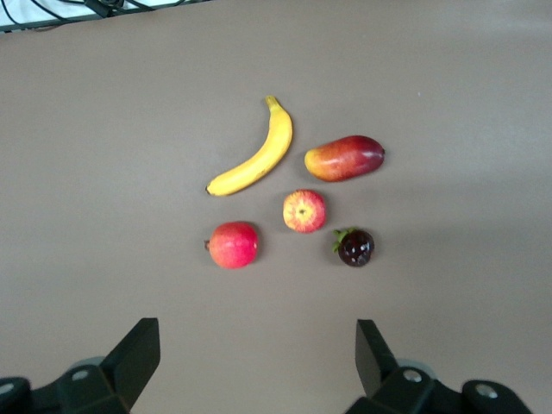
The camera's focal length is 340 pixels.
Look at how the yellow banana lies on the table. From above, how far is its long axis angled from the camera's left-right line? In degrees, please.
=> Approximately 56 deg
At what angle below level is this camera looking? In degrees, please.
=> Approximately 82 deg
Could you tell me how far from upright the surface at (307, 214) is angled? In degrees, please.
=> Approximately 87 deg
